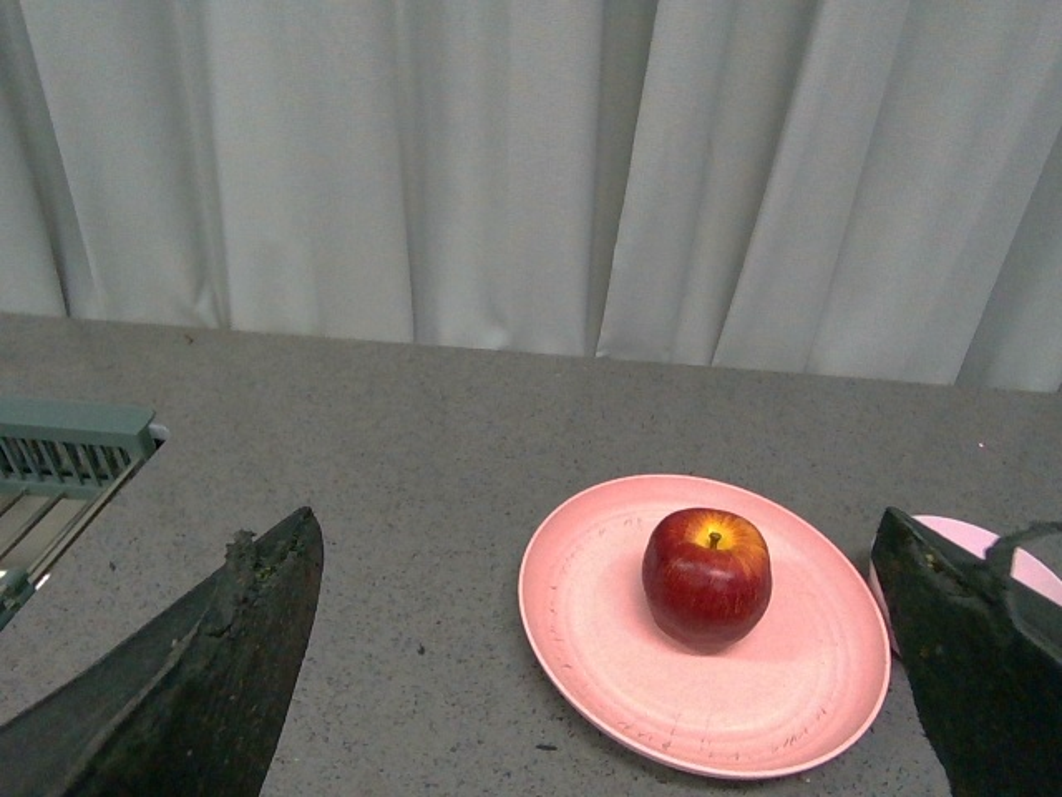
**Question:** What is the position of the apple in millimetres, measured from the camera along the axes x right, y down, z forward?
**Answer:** (101, 89, 378)

